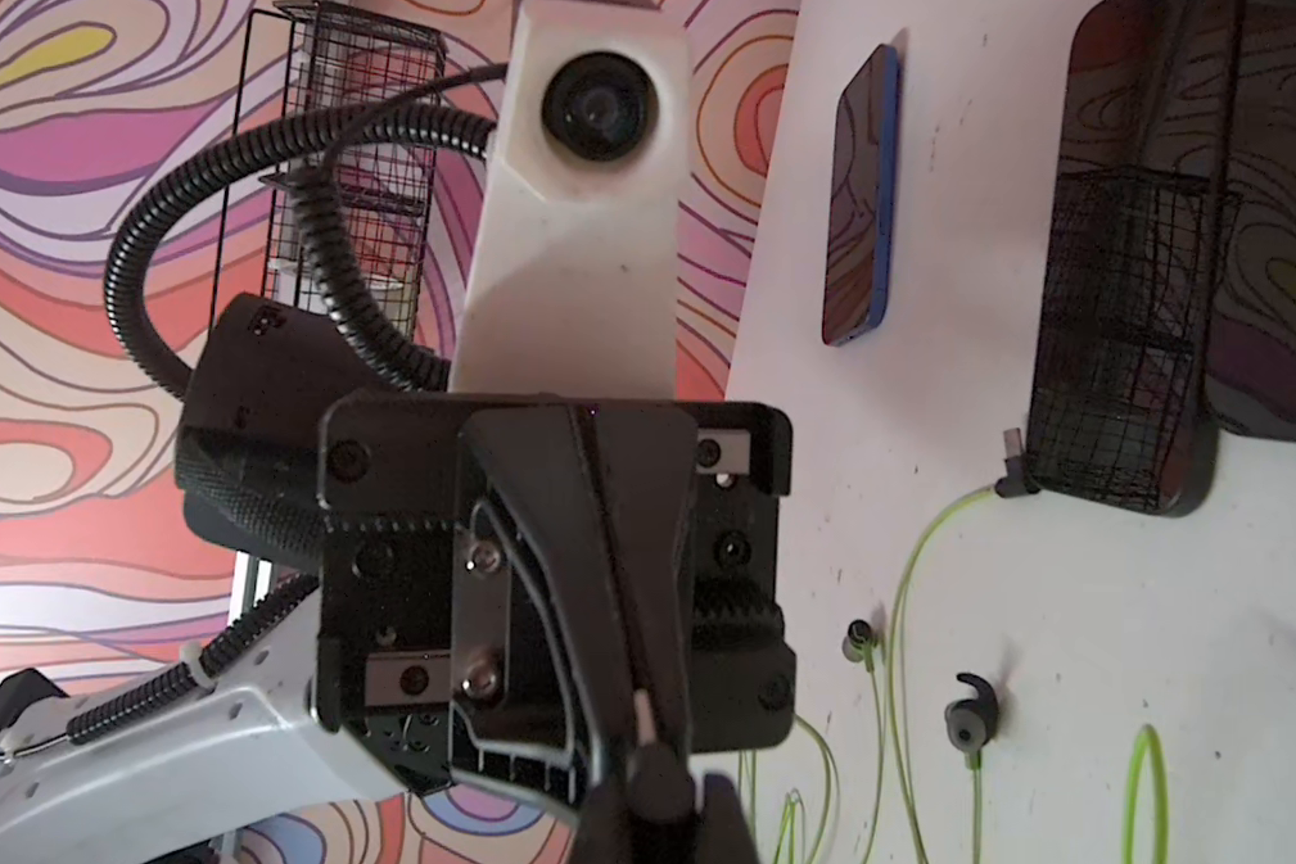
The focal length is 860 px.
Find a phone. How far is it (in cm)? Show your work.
Position in the image: (871, 102)
Edge pixels: (853, 338), (872, 52)
Size in the image = √((872 - 853)² + (338 - 52)²) = 287 px
Real size ≈ 15.4 cm
Distance from the camera = focal length × real size / size in the image = 860 × 15.4 / 287 = 46.1 cm
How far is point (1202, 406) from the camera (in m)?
0.223
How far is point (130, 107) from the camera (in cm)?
68.8
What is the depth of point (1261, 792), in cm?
19.3
